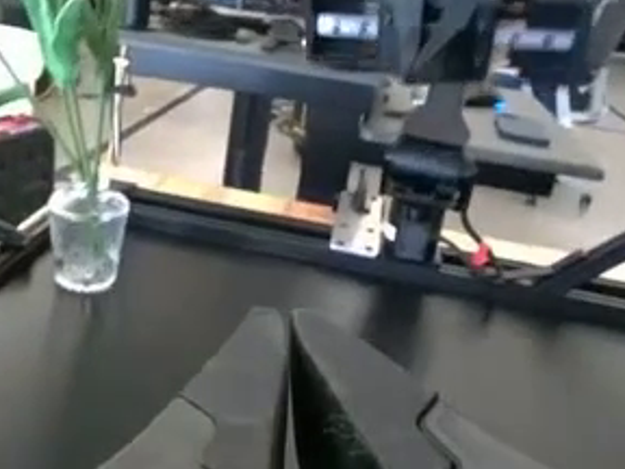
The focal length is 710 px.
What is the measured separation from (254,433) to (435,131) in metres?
0.67

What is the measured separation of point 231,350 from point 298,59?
1033mm

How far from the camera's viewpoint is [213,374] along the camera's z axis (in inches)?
3.13

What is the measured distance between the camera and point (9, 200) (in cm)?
242.6

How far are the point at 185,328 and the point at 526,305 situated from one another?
13.85 inches

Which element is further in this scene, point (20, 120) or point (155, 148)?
point (155, 148)

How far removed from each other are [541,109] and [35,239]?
1007mm

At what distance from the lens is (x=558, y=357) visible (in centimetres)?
65.1

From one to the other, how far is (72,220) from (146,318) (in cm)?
10.4

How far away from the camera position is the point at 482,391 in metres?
0.58

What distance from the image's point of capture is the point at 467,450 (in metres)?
0.07

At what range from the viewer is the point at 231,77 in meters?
1.06

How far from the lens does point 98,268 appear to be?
0.60m

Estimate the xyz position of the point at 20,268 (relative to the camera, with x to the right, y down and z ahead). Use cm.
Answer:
(-27.1, 3.1, 62.5)

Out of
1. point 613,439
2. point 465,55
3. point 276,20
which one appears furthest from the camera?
point 276,20

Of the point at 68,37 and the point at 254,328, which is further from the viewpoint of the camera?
the point at 68,37

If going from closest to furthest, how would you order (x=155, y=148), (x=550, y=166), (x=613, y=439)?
(x=613, y=439), (x=550, y=166), (x=155, y=148)

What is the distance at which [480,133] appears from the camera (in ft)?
3.77

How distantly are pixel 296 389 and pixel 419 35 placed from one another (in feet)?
1.36

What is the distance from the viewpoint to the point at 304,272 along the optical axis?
72.3 cm

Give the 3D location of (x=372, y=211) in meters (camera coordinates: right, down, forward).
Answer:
(0.068, -0.028, 0.860)

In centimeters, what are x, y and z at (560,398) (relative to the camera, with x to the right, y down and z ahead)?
(19.4, 12.9, 58.7)

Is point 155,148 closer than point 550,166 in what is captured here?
No
